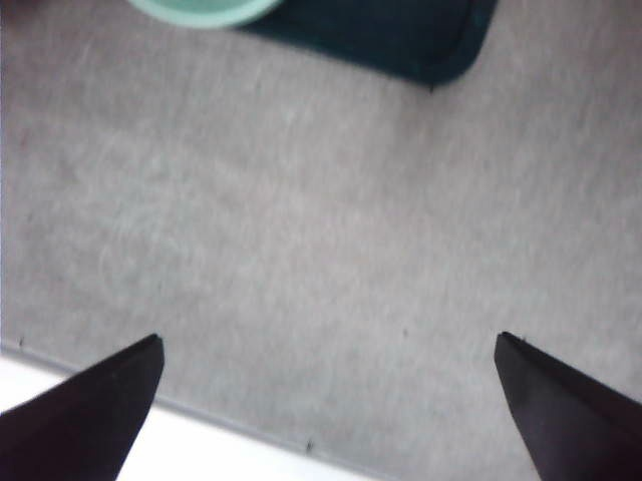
How far forward, along the gripper's axis, is the dark tray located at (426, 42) from the tips of the jaws?
1: 18 cm 2: 25 cm 3: 36 cm
1
Should the end effector go left or right so it's aligned with the dark tray?
1: left 2: right
2
To center the gripper's aim on the dark tray, which vertical direction in the camera picture?
1: up 2: down
1
